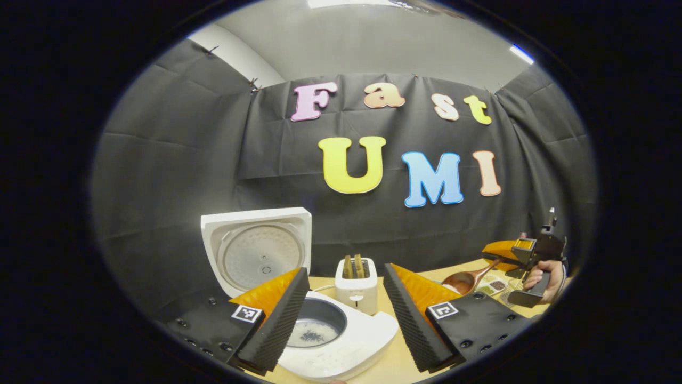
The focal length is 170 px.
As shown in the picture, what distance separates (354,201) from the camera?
860mm

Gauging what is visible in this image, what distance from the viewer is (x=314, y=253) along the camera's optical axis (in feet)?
2.834

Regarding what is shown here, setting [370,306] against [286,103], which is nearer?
[370,306]

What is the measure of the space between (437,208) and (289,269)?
30.85 inches

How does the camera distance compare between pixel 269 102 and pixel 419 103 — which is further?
pixel 269 102

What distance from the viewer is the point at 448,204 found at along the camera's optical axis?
0.798 meters

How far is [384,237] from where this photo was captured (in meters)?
0.839

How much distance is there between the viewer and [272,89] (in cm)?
95.2

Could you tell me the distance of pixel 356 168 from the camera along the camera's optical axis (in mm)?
873

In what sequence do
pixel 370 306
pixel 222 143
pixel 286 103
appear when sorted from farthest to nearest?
pixel 286 103 > pixel 222 143 > pixel 370 306

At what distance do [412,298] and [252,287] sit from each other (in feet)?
1.294

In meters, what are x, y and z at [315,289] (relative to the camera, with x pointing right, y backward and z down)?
(-0.118, -0.660, 0.491)

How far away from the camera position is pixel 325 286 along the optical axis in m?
0.689

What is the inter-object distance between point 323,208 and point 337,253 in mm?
287

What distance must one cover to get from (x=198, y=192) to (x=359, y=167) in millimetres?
847

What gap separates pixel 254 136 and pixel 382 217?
942mm

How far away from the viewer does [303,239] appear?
40.8cm

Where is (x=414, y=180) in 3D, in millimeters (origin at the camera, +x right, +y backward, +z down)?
(383, -832, -84)

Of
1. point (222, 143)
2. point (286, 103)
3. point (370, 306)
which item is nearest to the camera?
point (370, 306)

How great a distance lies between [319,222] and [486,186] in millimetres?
1025

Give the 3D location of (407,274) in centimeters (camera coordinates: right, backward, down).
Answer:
(5.3, -11.5, 7.3)

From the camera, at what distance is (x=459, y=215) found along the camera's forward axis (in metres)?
0.786
